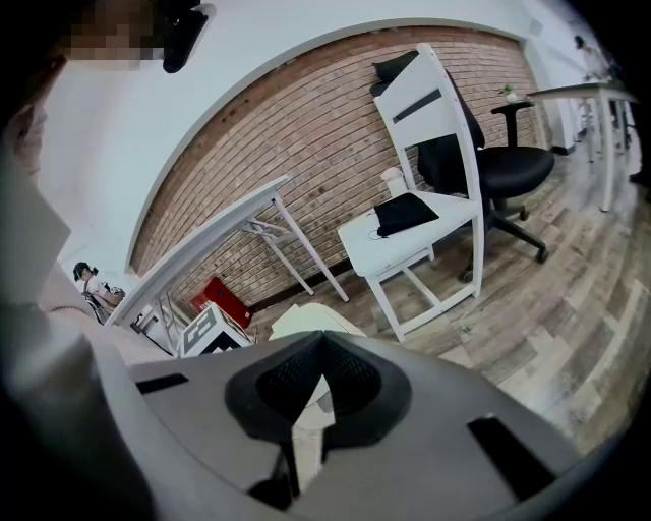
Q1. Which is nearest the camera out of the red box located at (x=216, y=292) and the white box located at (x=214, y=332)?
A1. white box

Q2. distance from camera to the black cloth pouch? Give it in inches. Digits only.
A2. 16.9

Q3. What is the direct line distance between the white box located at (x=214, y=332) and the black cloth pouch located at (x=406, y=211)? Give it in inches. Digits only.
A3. 20.4

